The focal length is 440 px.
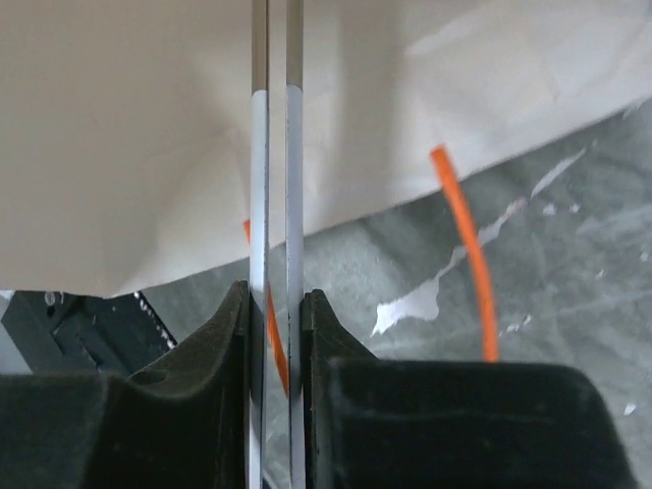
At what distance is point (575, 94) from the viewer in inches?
6.74

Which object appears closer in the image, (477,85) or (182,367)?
(182,367)

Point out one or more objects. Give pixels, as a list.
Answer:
- orange handle strand (465, 234)

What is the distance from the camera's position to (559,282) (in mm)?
179

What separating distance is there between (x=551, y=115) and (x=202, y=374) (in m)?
0.164

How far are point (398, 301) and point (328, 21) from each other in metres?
0.131

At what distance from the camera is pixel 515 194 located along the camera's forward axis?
183 mm

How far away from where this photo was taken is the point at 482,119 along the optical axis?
0.185 m

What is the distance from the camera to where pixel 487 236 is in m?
0.188

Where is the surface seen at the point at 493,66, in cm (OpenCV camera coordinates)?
(6.7, -7.2, 18.1)

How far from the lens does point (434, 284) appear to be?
19.9 centimetres

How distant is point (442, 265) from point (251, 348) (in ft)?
0.384

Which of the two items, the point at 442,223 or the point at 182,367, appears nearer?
the point at 182,367

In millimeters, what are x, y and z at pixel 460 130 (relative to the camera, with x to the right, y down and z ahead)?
(56, -48, 189)

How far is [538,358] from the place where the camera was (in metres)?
0.185

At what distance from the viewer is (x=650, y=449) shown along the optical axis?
0.172 m

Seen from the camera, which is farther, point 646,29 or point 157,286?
point 157,286

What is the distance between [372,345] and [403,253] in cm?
4.8
